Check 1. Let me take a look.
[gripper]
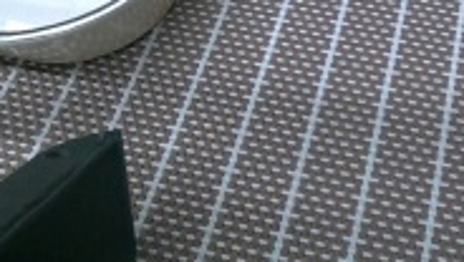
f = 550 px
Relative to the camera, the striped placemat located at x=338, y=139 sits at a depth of one hundred three millimetres.
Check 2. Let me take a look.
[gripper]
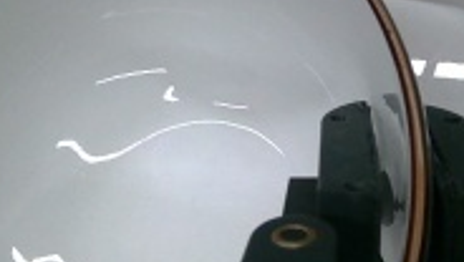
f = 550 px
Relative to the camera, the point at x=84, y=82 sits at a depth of one hundred twenty-four millimetres.
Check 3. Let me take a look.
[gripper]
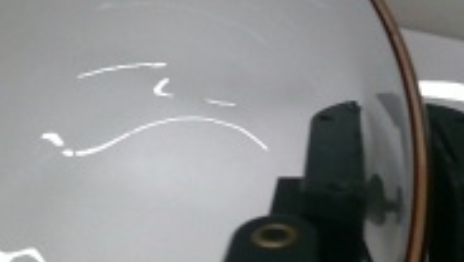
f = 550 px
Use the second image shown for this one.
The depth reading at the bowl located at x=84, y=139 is one hundred thirty-two millimetres.
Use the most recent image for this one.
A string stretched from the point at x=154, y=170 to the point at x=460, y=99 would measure seventy-seven millimetres.
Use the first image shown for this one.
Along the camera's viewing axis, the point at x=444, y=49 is one hundred eight millimetres out.
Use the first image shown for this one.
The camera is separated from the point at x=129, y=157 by one hundred ten millimetres.
